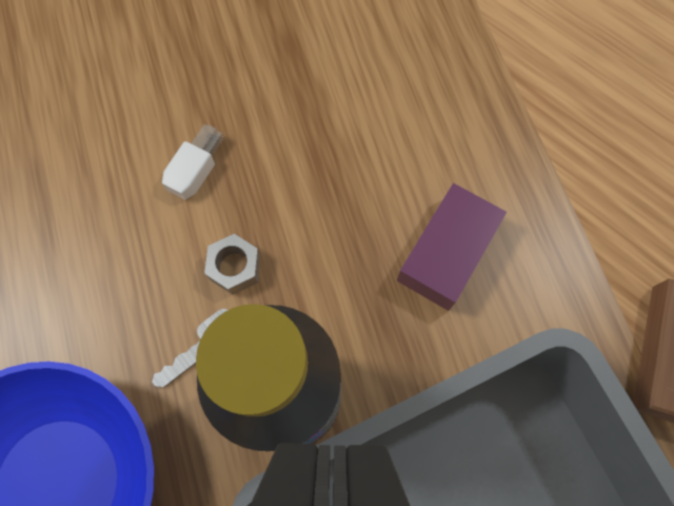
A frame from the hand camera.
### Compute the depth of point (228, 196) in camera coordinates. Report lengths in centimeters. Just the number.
33.6

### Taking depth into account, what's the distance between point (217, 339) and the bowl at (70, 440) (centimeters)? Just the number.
17.3

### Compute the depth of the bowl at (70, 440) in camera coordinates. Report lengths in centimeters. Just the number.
29.4

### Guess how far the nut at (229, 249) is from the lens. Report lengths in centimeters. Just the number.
31.8

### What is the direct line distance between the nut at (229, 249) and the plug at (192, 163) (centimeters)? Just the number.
5.2

